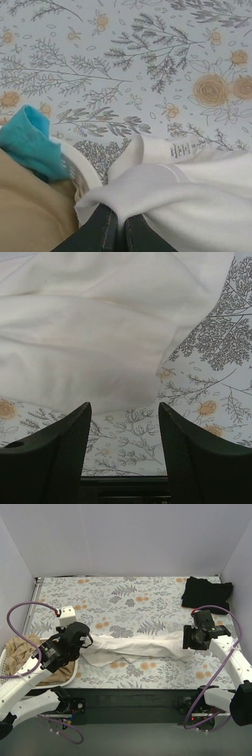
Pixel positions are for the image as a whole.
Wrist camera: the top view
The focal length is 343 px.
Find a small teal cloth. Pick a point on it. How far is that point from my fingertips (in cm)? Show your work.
Where the fingertips would meet: at (118, 205), depth ≈ 14.9 cm
Small teal cloth: at (31, 142), depth ≈ 28.0 cm
Ahead = object depth - fingertip depth = 28.0 - 14.9 = 13.1 cm
Right of the fingertips ≈ -7.2 cm
Down from the fingertips ≈ -3.6 cm
Total distance = sqrt(ahead^2 + right^2 + down^2) = sqrt(13.1^2 + (-7.2)^2 + (-3.6)^2) = 15.4 cm
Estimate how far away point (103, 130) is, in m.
0.387
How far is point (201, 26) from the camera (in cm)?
41.3
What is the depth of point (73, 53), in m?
0.408
